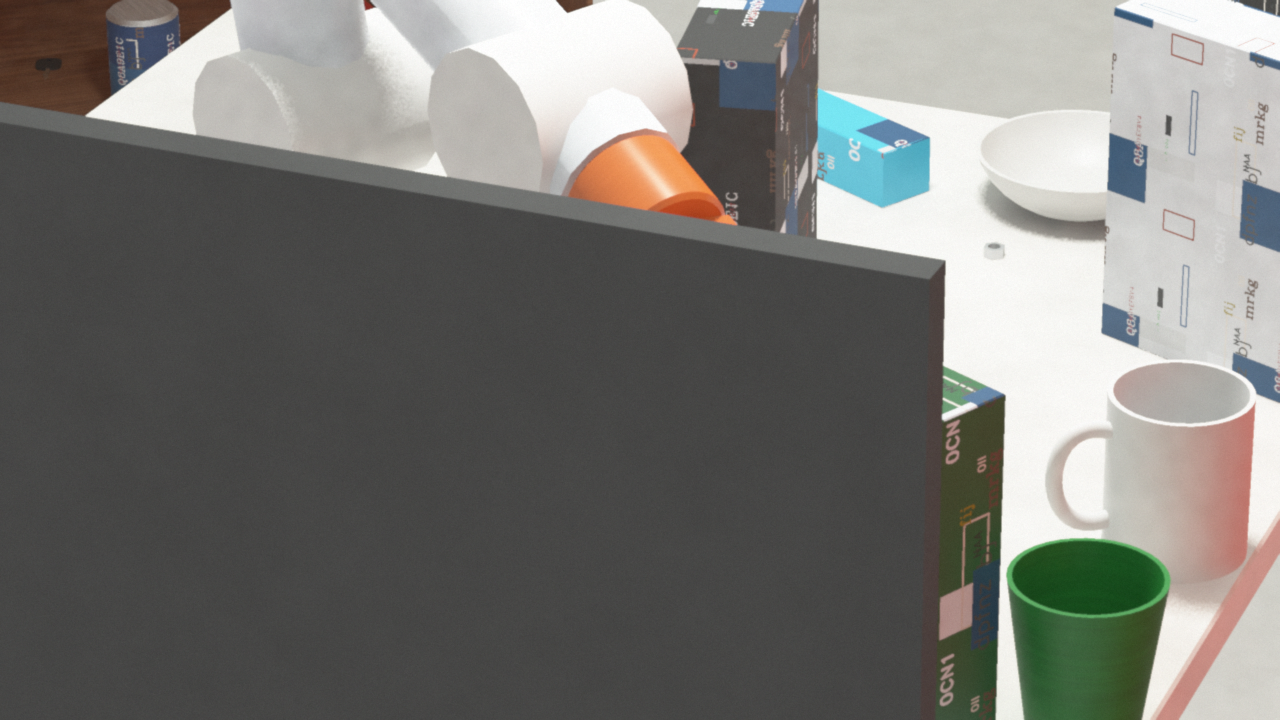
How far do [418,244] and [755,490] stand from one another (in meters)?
0.179

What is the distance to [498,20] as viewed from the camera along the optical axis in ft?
8.190

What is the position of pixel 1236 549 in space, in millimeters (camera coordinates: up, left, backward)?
(-106, -335, -2433)

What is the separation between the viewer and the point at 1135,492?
241.2cm

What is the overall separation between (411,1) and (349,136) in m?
0.129

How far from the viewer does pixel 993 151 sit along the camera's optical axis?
114.27 inches

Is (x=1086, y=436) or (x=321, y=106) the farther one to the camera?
(x=321, y=106)

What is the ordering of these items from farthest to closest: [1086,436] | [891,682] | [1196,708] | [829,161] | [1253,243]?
[1196,708]
[829,161]
[1253,243]
[1086,436]
[891,682]

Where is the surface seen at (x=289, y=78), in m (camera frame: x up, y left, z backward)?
(0.169, 0.210, -2.597)

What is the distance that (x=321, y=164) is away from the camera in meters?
1.877

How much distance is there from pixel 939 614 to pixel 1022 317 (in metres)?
0.565

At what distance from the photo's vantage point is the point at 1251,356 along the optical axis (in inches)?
103.42

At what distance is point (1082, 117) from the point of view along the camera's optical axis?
293.3 cm

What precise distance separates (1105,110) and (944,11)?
353mm

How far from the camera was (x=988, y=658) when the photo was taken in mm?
2238

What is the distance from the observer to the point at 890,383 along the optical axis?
1.794 meters

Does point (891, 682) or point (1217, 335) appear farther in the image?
point (1217, 335)
